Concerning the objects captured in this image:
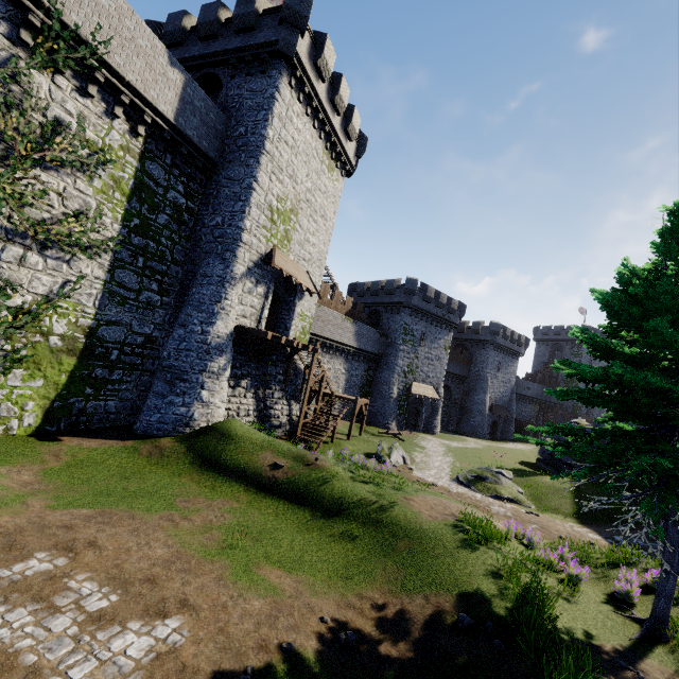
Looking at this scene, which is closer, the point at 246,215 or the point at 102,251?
the point at 102,251

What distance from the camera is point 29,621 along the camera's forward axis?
5379 millimetres

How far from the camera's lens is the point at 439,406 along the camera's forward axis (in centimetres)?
4281

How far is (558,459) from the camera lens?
32.6m

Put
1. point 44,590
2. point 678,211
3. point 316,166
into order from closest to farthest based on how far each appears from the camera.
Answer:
point 44,590 → point 678,211 → point 316,166

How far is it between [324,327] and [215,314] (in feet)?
48.4

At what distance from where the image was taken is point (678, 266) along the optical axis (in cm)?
882

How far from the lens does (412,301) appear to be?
38.3 m

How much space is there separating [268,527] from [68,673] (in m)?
6.21

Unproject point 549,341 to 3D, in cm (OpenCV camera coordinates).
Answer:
(4382, 33, 7100)

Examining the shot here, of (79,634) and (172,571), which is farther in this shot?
(172,571)

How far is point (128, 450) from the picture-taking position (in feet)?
44.0

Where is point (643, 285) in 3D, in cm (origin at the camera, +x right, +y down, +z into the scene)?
(716, -126, 799)

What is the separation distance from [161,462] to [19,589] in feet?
25.1

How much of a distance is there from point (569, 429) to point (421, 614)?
5.83 meters

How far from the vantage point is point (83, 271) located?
13242mm

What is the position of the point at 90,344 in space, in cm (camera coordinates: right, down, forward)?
(-1023, 20, 1395)

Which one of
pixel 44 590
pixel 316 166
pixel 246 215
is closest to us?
pixel 44 590

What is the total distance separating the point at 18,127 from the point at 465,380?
5255 cm

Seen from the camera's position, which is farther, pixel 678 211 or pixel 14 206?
pixel 14 206

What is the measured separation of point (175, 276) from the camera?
17.2m

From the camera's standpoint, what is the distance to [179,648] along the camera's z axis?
550 cm

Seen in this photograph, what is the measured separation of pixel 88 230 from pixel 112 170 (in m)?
2.69
